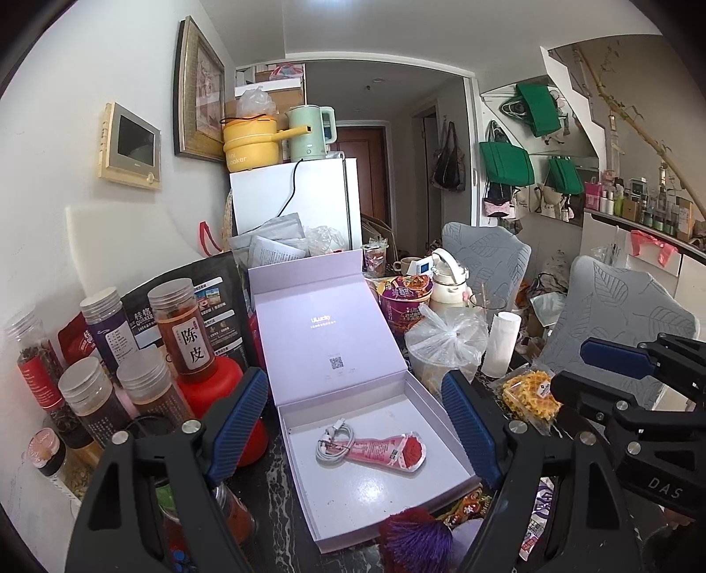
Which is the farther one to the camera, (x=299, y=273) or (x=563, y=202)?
(x=563, y=202)

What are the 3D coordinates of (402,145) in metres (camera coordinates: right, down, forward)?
(0.675, -2.025, 3.131)

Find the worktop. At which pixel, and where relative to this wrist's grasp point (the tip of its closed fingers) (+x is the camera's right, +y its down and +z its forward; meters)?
(274,485), offset (-0.108, 0.227, 0.171)

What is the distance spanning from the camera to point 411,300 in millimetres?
580

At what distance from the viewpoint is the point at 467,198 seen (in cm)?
188.7

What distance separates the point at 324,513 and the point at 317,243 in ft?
2.255

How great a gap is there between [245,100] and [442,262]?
89.0 cm

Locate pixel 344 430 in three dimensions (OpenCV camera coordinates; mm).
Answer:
(-11, 209, 391)

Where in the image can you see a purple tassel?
(415, 536)

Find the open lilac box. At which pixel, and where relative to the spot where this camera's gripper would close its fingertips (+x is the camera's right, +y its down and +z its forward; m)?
[336, 348], offset (-0.026, 0.049, 0.315)

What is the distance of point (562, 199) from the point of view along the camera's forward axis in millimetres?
1804

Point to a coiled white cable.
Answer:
[333,445]

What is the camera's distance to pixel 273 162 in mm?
948

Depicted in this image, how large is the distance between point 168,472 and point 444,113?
8.986 ft

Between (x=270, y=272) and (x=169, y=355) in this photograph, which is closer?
(x=169, y=355)

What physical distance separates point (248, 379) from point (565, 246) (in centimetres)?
238.3

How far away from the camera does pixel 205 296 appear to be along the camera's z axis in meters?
0.368

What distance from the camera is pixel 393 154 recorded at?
345.7 centimetres

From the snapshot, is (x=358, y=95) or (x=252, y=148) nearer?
(x=252, y=148)

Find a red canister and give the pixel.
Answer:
(218, 392)

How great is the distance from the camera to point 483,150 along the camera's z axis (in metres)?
1.580

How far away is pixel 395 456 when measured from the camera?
0.327 metres
